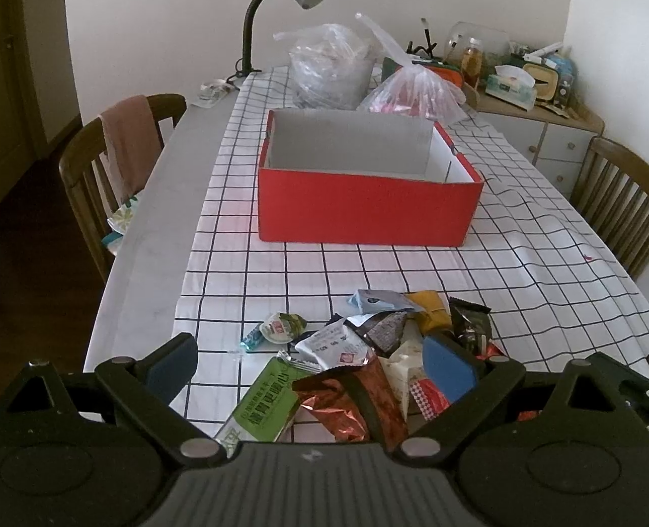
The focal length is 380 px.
How far is the point at (385, 389) located from the point at (594, 337) in millimeters?
Straight line: 313 millimeters.
I want to know how far the point at (301, 211) is from the camera. Use millimeters.
444 millimeters from the camera.
quick check: the point at (453, 268) or the point at (385, 389) closer to cam?
That's the point at (385, 389).
How far does the point at (166, 278) lie from the point of view of this shot in millimeters?
About 417 millimeters.
